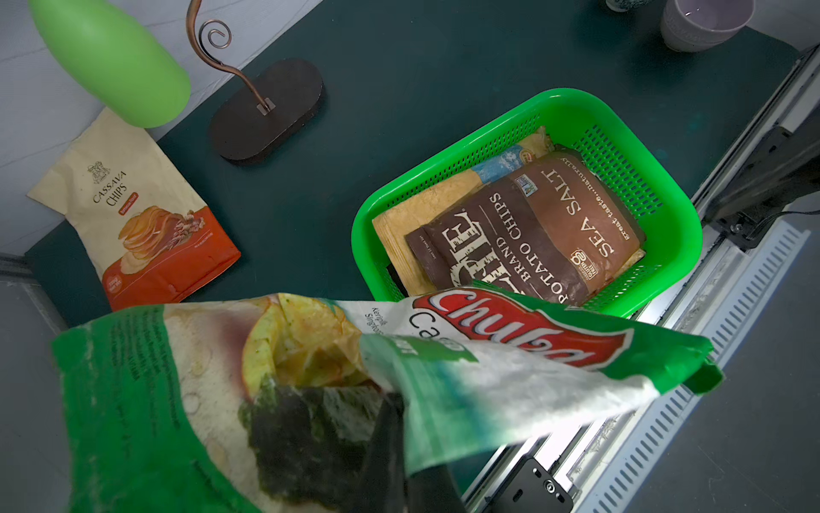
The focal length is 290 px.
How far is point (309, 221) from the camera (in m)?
0.45
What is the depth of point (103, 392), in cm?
10.8
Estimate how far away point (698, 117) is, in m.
0.47
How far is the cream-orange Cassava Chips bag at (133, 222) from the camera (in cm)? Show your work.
Physical span ~ 27.4 cm
Edge pixels: (73, 141), (187, 295)
Span in pixels = sqrt((187 - 73)**2 + (295 - 141)**2) = 192 px
Distance = focal length * physical span / span in pixels = 290 * 27.4 / 192 = 41.4 cm
